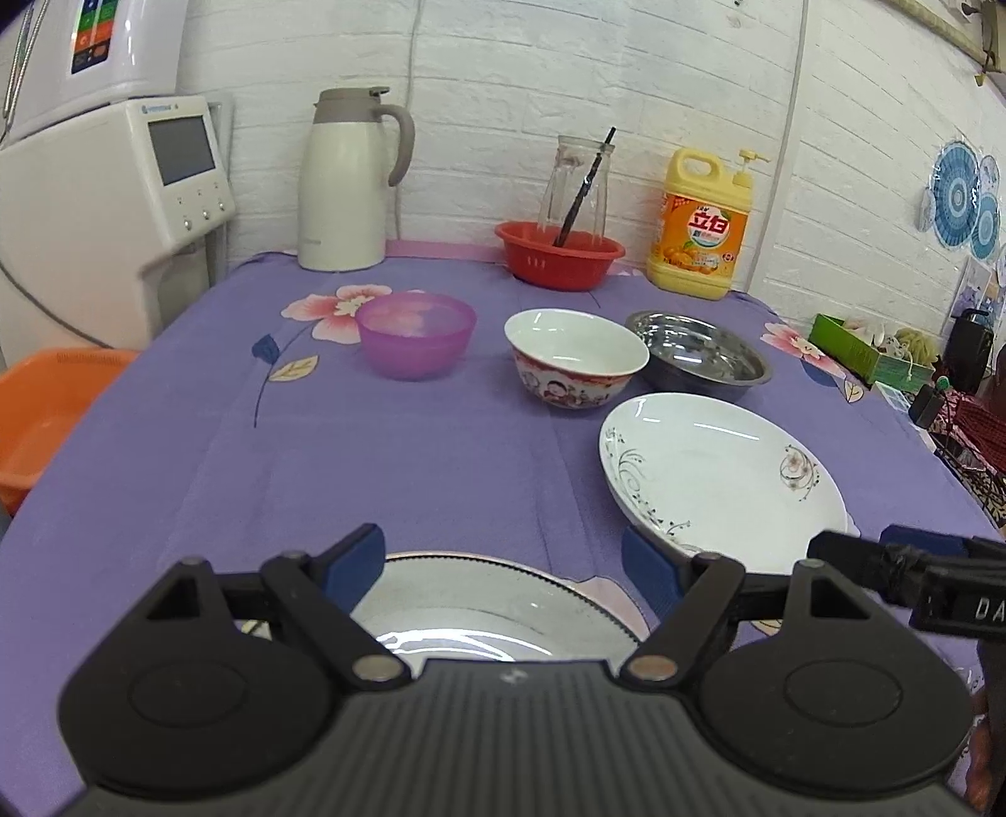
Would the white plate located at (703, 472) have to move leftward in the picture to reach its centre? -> Yes
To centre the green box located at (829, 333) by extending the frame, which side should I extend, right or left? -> Right
